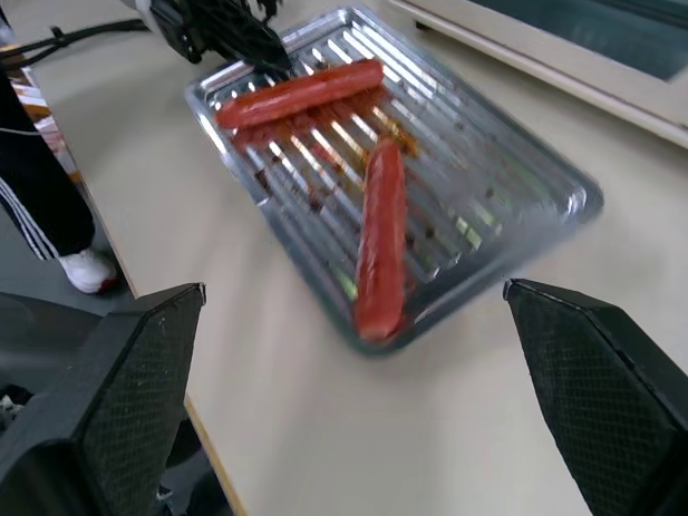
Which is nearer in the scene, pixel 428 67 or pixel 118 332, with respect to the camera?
pixel 118 332

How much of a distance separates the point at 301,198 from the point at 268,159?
4.3 centimetres

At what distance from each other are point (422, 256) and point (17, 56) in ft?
1.369

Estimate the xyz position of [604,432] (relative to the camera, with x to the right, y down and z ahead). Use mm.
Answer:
(41, 27, 68)

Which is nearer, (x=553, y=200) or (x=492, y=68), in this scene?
(x=553, y=200)

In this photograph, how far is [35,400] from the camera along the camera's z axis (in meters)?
0.060

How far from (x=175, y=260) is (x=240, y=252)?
0.039 metres

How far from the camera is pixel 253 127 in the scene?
0.961 feet

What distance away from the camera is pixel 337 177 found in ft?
0.861

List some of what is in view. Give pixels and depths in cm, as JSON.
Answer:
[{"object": "tray", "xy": [433, 148], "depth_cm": 26.8}]

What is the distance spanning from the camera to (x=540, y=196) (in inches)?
9.34

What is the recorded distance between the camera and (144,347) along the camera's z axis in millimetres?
71

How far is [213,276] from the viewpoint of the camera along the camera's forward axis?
24.3cm

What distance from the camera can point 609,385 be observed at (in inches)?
2.65

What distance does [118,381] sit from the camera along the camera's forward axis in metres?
0.062

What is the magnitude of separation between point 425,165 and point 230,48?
0.530 ft

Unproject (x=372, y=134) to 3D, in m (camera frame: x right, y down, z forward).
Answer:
(0.018, -0.079, 0.281)

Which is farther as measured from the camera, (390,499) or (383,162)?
(383,162)
